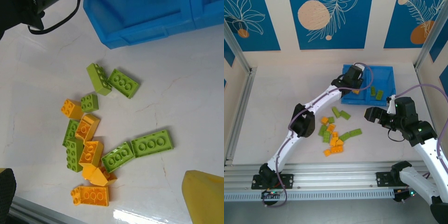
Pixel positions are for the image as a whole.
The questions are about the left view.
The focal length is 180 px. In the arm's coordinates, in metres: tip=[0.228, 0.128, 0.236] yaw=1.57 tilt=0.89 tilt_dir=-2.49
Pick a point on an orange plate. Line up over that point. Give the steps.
Orange plate: pixel (90, 196)
Going straight down, the gripper lands at: (188, 159)
Gap right in the image ≈ -0.170 m
Gap up in the image ≈ -0.072 m
Image right, in the arm's axes = (cos(yaw), sin(yaw)) = (cos(1.57), sin(1.57)) = (0.001, 1.000)
Image up, in the arm's axes = (-sin(yaw), cos(yaw)) = (-1.000, 0.001)
Move = gap right × image right + gap up × image up = -0.170 × (0.001, 1.000) + (-0.072) × (-1.000, 0.001) = (0.072, -0.170) m
Target = tip + move = (0.228, 0.128) + (0.072, -0.170) = (0.300, -0.042) m
Distance to move = √(0.072² + (-0.170)²) = 0.185 m
Lined up already (within 0.02 m)? 0.185 ≥ 0.02, so no
